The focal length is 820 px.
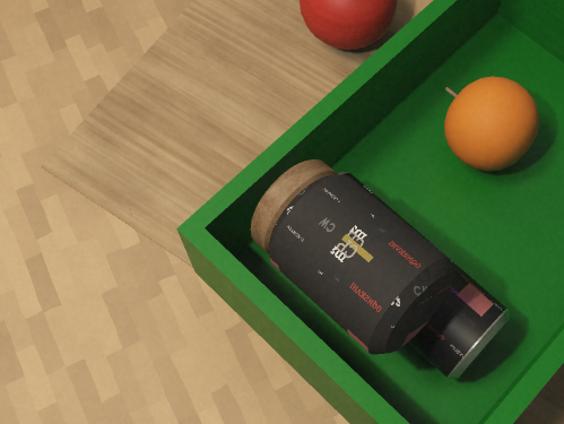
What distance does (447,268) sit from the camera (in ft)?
1.349

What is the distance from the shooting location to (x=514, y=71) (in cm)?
57.5

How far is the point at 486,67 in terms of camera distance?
1.893 ft

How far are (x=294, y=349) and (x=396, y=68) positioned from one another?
0.190 m

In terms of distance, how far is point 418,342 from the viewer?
0.468 meters

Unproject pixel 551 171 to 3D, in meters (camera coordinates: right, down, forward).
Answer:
(0.181, -0.027, 0.543)

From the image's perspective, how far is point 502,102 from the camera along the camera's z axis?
0.495 metres

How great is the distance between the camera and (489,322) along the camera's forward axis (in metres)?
0.452

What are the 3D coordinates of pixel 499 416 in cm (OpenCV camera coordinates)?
(10.9, 10.3, 41.4)

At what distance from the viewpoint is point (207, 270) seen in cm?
48.5

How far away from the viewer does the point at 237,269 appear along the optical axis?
1.477 feet

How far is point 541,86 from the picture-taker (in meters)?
0.569

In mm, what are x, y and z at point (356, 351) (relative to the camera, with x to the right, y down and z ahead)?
(45, 84, 503)

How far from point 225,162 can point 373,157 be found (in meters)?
0.100
